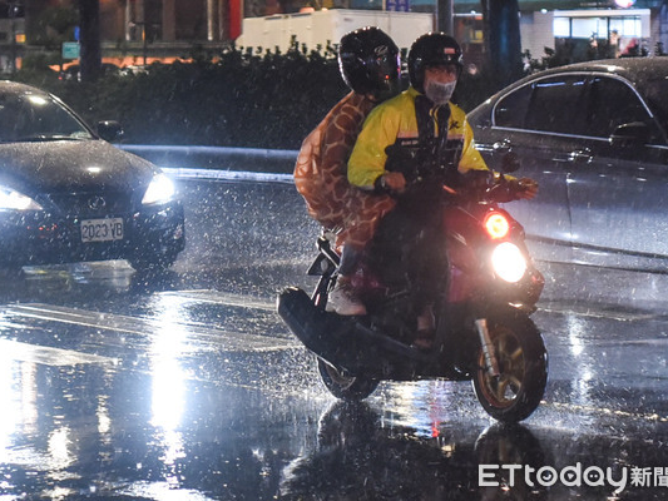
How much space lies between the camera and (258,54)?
33310 millimetres

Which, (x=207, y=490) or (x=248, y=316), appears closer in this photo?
(x=207, y=490)

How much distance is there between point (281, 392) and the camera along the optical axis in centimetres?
823

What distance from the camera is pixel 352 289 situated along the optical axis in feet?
24.6

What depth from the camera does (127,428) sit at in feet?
24.0

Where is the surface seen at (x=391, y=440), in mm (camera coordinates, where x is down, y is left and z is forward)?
(830, -252, 7055)

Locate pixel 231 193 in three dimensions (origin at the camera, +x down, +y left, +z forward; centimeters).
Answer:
(-77, 139, 2186)

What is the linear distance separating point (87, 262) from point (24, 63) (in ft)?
121

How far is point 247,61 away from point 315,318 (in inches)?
905

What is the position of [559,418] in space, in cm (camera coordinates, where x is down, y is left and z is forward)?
(78, -104, 746)

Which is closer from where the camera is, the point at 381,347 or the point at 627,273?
the point at 381,347

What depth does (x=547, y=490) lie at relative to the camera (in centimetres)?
613

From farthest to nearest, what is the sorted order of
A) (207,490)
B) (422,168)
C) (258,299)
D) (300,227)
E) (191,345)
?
(300,227), (258,299), (191,345), (422,168), (207,490)

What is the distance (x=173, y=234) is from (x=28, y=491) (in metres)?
7.34

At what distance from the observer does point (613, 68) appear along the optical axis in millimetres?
11809

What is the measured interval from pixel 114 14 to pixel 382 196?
2719 inches

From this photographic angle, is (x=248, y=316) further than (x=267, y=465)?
Yes

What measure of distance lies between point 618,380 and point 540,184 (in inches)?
136

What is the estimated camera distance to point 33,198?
491 inches

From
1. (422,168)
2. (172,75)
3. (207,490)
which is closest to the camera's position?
(207,490)

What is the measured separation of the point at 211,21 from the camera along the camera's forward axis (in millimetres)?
66553

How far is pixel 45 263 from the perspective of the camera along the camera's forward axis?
41.5ft

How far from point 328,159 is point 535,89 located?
197 inches
